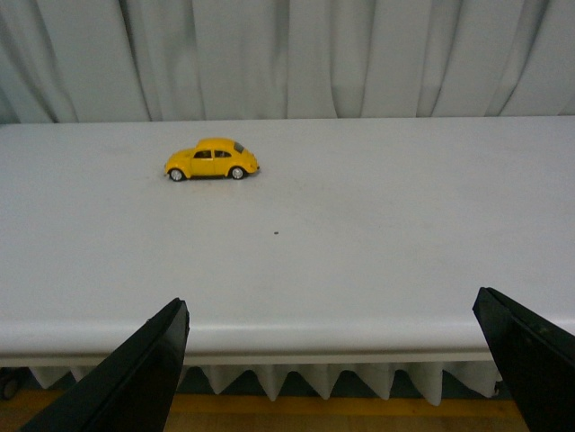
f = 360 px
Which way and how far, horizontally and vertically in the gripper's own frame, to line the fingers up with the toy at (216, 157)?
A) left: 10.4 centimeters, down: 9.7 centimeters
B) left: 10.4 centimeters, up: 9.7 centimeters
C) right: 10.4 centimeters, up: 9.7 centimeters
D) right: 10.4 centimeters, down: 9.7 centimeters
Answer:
A
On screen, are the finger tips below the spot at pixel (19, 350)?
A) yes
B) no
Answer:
B
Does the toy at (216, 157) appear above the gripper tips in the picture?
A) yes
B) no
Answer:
A
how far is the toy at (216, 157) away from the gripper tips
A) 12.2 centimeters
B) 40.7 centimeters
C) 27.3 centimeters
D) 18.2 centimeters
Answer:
B
